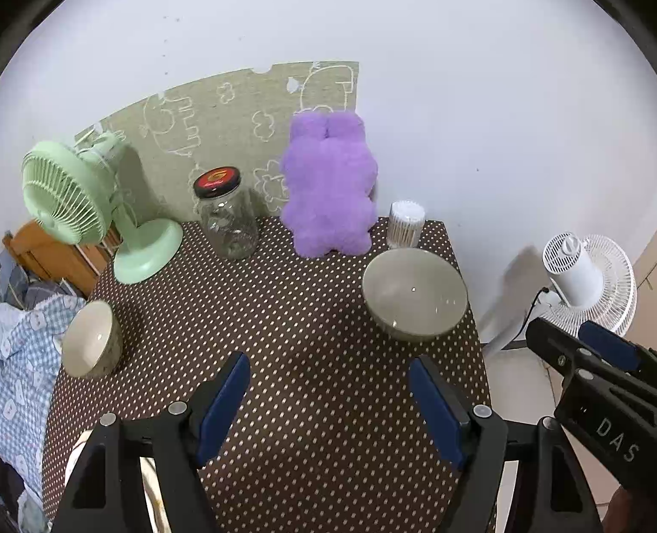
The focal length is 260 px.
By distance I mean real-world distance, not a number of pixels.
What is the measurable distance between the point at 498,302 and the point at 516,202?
1.258ft

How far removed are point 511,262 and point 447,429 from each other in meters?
0.655

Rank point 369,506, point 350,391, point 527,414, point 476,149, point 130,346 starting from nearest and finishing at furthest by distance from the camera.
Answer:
point 369,506
point 350,391
point 130,346
point 476,149
point 527,414

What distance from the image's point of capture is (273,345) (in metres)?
0.310

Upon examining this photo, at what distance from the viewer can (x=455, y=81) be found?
28.3cm

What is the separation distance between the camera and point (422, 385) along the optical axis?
0.305 ft

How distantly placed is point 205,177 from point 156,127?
0.174 meters

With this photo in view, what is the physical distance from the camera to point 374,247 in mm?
422

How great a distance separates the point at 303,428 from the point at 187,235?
1.342 ft

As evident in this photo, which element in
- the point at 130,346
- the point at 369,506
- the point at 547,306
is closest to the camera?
the point at 369,506

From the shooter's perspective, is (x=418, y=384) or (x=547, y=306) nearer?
(x=418, y=384)

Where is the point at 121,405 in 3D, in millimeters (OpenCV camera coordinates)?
(-289, 186, 237)

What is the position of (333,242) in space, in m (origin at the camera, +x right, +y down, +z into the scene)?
(0.007, -0.035, 0.375)

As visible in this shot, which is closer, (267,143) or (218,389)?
(218,389)

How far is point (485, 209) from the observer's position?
0.453 metres

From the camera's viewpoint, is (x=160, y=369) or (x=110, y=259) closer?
(x=160, y=369)

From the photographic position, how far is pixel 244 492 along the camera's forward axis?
7.35 inches

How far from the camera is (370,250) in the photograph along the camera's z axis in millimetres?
417

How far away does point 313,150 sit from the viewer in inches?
13.07

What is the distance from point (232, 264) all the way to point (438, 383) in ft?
1.243

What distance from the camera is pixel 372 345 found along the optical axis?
306mm

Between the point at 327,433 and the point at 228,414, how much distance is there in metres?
0.204

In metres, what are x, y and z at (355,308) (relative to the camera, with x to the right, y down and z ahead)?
(0.036, 0.055, 0.342)
